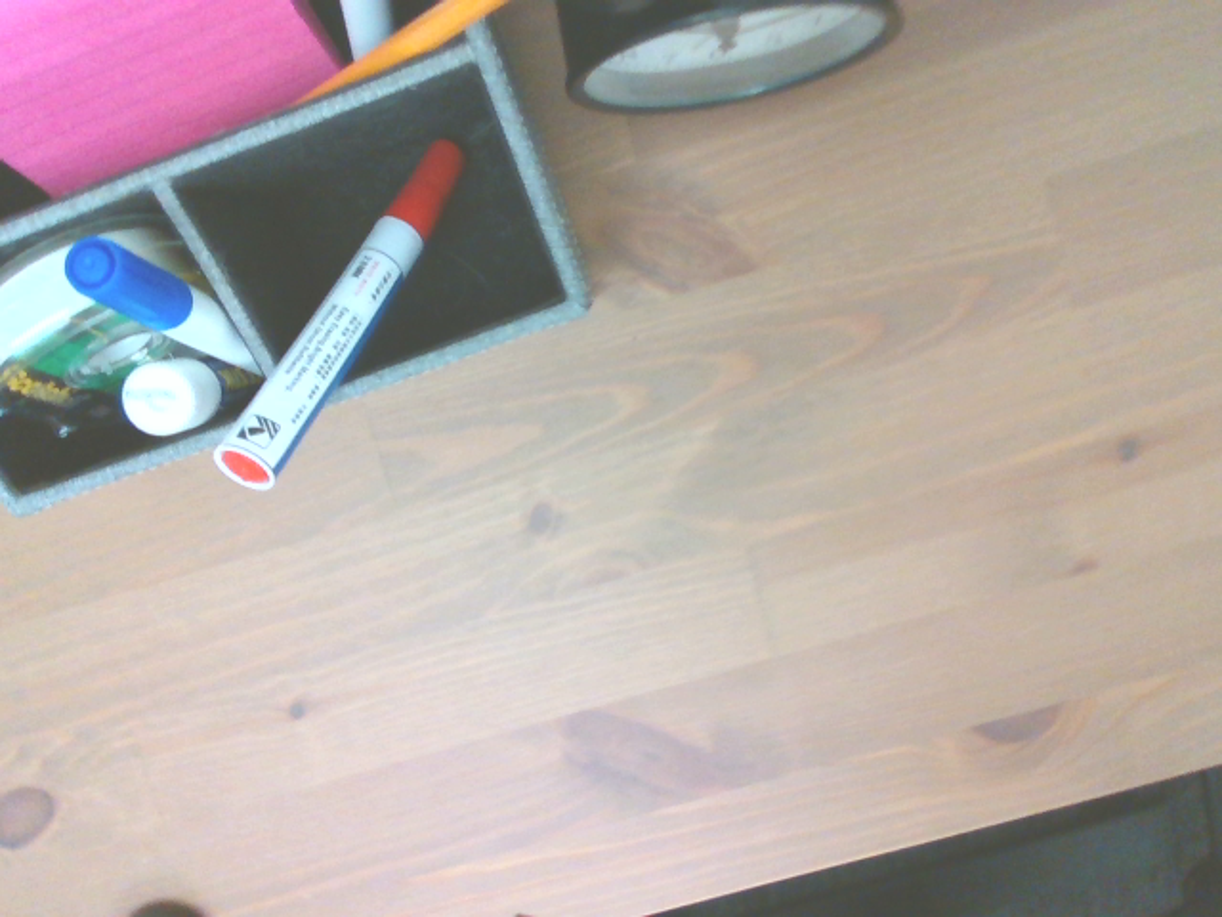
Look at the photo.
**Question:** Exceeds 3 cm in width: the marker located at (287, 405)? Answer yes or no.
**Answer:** no

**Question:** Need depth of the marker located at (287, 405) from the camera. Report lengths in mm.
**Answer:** About 289 mm.

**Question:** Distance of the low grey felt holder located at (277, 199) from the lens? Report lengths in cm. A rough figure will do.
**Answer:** Roughly 38 cm from the viewpoint.

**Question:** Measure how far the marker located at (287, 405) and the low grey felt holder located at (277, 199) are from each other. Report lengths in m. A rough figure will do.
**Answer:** My estimate is 0.12 m.

